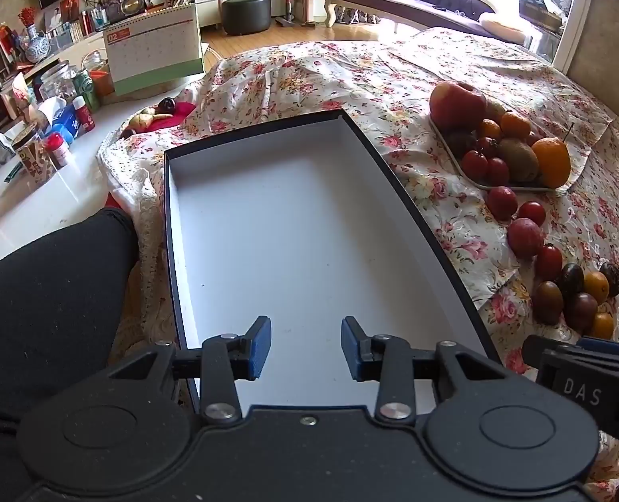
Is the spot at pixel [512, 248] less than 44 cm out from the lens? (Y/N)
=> Y
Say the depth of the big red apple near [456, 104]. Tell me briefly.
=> 29.2 cm from the camera.
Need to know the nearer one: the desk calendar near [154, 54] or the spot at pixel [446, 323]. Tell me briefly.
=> That would be the spot at pixel [446, 323].
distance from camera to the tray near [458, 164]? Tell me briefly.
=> Approximately 30.3 cm.
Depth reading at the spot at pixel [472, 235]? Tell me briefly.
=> Looks like 26.0 cm.
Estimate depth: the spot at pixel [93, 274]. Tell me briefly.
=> Depth: 19.0 cm.
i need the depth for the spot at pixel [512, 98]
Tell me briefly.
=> That's 42.0 cm.
